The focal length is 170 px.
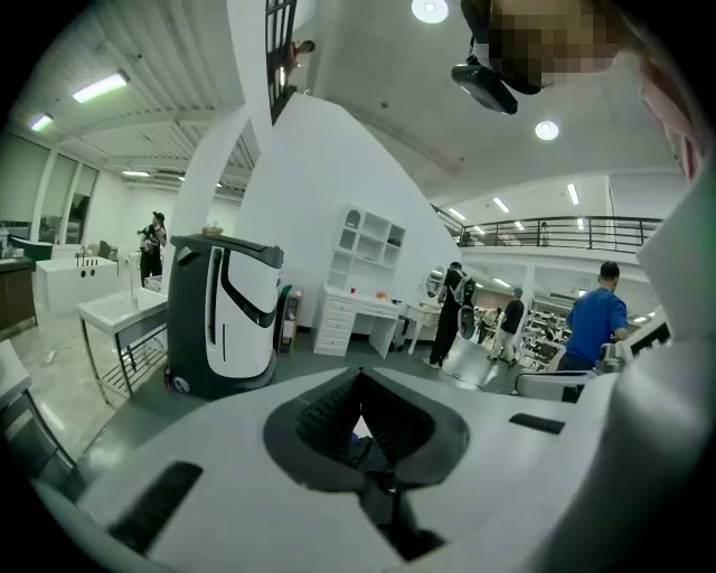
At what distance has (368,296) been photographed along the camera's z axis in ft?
8.12

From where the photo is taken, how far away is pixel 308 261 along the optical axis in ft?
7.37

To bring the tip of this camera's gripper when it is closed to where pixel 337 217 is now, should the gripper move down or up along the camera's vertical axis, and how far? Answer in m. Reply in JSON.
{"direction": "up", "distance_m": 1.002}

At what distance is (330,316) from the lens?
1.87m

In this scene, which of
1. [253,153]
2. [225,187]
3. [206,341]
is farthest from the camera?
[225,187]

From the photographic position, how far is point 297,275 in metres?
2.23

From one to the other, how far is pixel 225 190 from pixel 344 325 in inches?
178.84

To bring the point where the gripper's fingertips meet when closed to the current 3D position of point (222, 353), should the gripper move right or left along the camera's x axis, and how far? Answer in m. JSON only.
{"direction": "left", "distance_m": 0.819}

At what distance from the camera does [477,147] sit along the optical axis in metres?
3.75

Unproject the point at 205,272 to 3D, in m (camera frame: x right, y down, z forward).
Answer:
(-0.839, -0.068, 0.738)

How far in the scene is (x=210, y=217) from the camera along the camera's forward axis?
333.5 cm

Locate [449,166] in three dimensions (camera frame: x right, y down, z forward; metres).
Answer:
(3.433, -4.492, 5.151)

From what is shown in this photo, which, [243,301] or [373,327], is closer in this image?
[243,301]

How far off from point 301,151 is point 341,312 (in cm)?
230.9

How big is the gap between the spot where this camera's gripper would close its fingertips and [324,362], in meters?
1.88

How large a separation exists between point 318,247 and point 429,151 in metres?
5.84

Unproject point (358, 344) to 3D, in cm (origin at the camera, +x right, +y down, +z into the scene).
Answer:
(0.4, 89.8, 246.5)

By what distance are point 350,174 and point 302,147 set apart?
0.81 metres

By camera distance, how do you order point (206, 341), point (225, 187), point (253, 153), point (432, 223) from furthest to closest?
1. point (225, 187)
2. point (432, 223)
3. point (253, 153)
4. point (206, 341)

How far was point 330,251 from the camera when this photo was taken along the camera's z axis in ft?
7.06

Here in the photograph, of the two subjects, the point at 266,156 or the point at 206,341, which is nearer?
the point at 206,341

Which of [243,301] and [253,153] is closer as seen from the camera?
[243,301]

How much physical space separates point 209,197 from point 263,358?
1441 mm

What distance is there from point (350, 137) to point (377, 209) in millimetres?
1266

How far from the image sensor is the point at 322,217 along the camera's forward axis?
221.5 cm

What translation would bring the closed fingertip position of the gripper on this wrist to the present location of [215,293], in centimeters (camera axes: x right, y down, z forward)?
(-79.7, -0.4, 65.9)

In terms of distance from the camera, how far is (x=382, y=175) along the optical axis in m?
2.37
